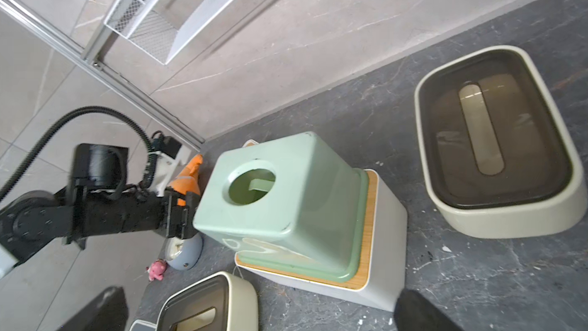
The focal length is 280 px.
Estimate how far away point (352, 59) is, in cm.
60.3
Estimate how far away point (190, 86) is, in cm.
81.6
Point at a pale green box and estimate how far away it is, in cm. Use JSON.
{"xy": [280, 208], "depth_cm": 26.8}
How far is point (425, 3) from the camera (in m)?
0.48
